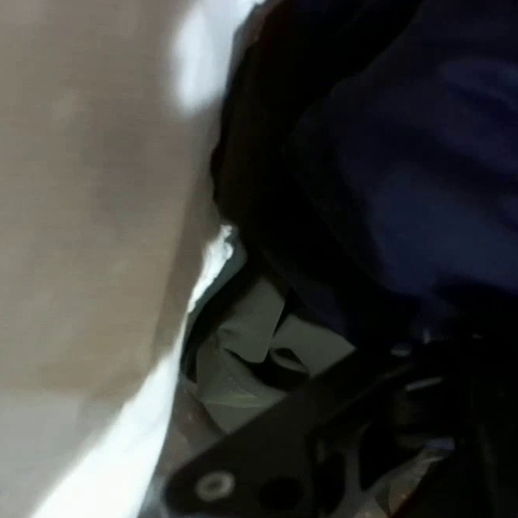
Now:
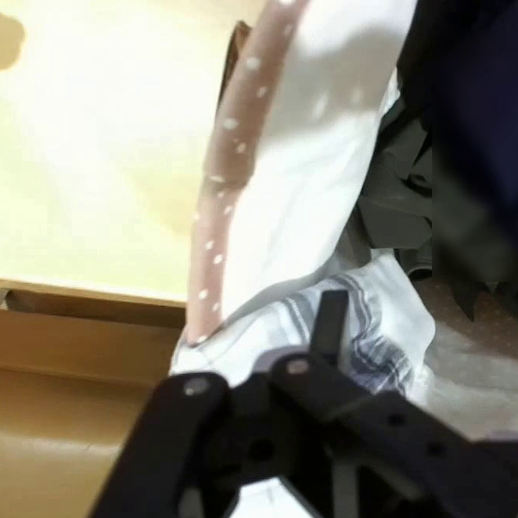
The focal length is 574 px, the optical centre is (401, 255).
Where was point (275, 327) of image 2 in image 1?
out of view
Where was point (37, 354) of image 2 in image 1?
out of view
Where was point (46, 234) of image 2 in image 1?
out of view
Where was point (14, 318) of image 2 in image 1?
out of view
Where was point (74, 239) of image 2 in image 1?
out of view
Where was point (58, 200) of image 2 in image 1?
out of view
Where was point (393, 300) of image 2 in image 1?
out of view
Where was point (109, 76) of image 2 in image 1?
out of view
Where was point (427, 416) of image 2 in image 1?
on the gripper
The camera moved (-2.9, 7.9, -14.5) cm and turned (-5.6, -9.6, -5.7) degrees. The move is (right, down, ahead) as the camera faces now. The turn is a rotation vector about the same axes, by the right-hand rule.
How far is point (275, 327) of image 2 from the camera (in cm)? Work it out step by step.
Same point in image 1: out of view, so can't triangulate
Depth by eye: about 28.5 cm
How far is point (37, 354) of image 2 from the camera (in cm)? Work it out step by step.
Same point in image 1: out of view, so can't triangulate
Depth by eye: about 110.2 cm
